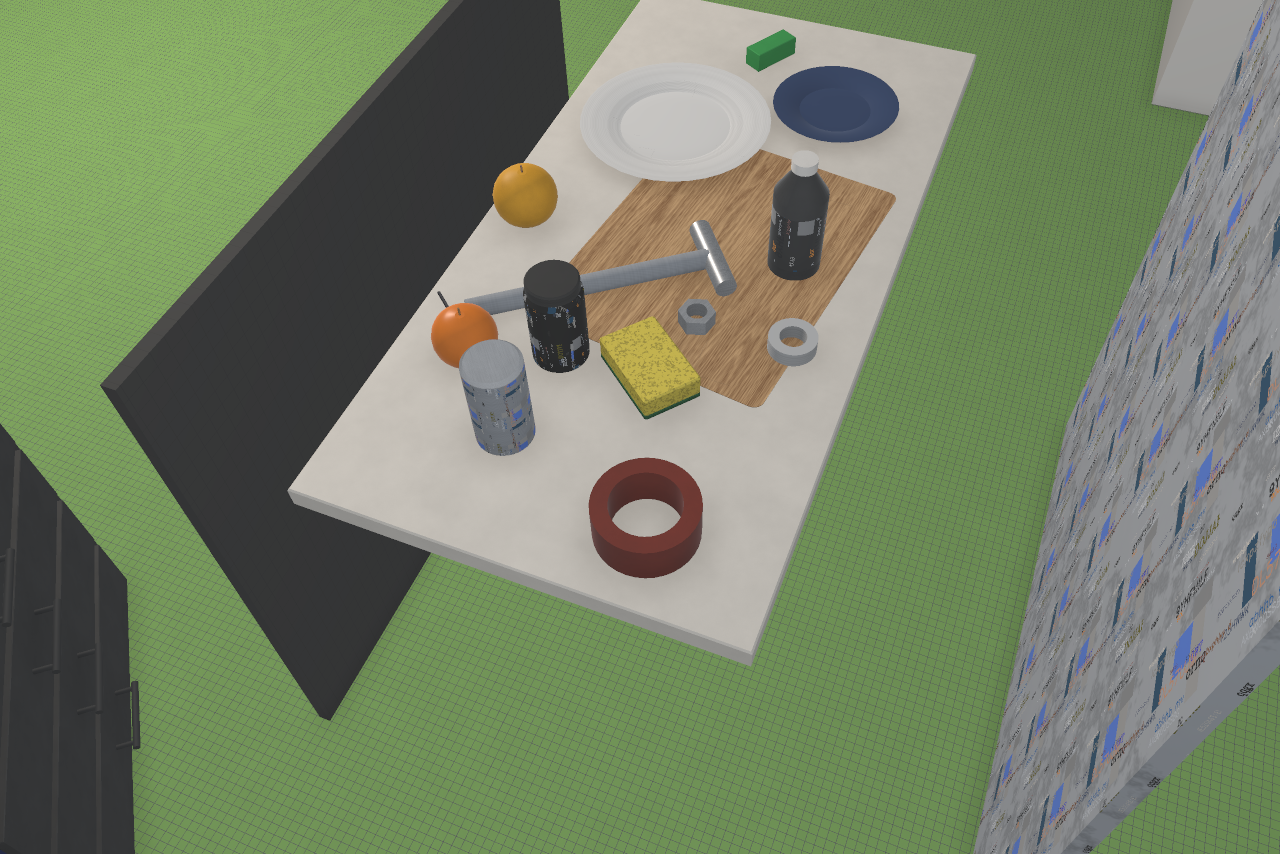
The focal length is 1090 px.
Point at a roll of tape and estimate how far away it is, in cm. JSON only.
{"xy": [639, 487], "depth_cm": 112.1}
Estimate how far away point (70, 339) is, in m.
2.33
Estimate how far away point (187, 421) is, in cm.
123.2
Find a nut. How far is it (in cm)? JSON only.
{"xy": [699, 310], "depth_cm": 128.8}
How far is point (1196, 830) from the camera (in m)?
1.65
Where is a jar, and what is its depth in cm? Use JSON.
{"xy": [556, 316], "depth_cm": 116.6}
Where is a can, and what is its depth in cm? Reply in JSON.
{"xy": [498, 396], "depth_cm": 109.4}
